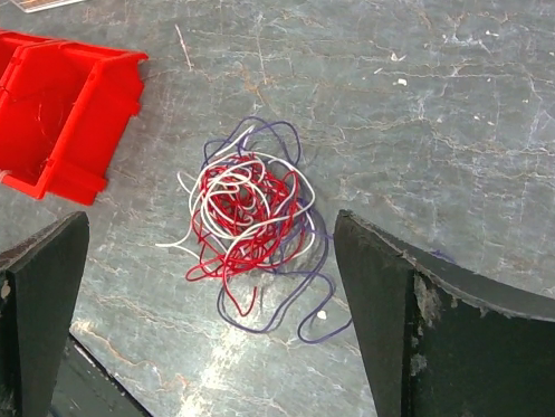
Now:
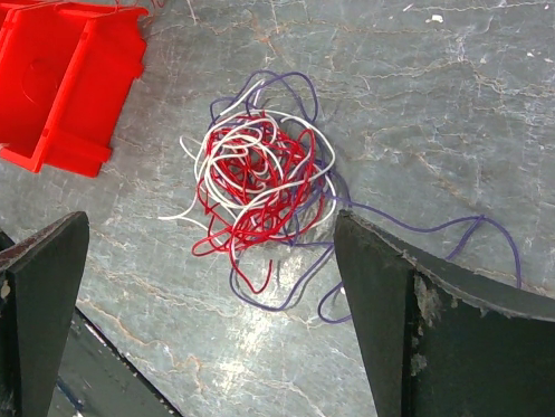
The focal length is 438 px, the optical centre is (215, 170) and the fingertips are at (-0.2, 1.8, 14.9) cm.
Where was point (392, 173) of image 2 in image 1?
[363, 212]
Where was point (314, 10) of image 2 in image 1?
[298, 67]
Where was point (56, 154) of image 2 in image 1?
[58, 183]
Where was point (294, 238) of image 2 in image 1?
[277, 267]
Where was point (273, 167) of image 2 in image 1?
[259, 202]
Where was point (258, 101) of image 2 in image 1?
[247, 143]
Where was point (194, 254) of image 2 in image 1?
[187, 279]
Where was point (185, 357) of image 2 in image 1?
[173, 376]
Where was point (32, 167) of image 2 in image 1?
[37, 194]
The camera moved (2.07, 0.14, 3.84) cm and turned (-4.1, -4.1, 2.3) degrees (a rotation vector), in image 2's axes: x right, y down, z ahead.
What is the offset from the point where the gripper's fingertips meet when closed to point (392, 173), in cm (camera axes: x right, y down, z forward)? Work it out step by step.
Same point in image 1: (363, 212)
Lens distortion: small
With the camera's turn undone = (363, 212) rotated by (4.1, 4.1, -2.3) degrees = (399, 175)
Shift in x = 399 - 392 = 7 px, too small to triangulate
Depth ~ 30.0 cm
Right of the camera = (x - centre x) * depth / focal length = (392 - 215) * 30.0 / 438 = 12.1 cm
Down from the camera = (y - centre y) * depth / focal length = (173 - 170) * 30.0 / 438 = 0.2 cm
From the fingertips = (right, down, depth) - fingertips = (12.1, 0.2, 30.0) - (-0.2, 1.8, 14.9) = (12.3, -1.6, 15.1) cm
Between the fingers? no
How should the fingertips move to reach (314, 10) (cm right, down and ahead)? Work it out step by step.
Same point in image 1: (298, 67)
Lens distortion: small
With the camera's turn undone = (298, 67) rotated by (4.1, 4.1, -2.3) degrees = (328, 27)
Shift in y = 27 - 10 = 17 px
Pixels from centre = 27 - 170 = -143 px
Depth = (focal length * move down - pixels from centre * move ahead) / shift = (438 * 0.14 - (-143) * 3.84) / 17 = (61.32 - (-549.12)) / 17 = 610.44 / 17 = 35.9 cm
Right of the camera = (x - centre x) * depth / focal length = (314 - 215) * 35.9 / 438 = 8.1 cm
Down from the camera = (y - centre y) * depth / focal length = (10 - 170) * 35.9 / 438 = -13.1 cm
From the fingertips = (right, down, depth) - fingertips = (8.1, -13.1, 35.9) - (-0.2, 1.8, 14.9) = (8.3, -14.9, 21.0) cm
Between the fingers? no
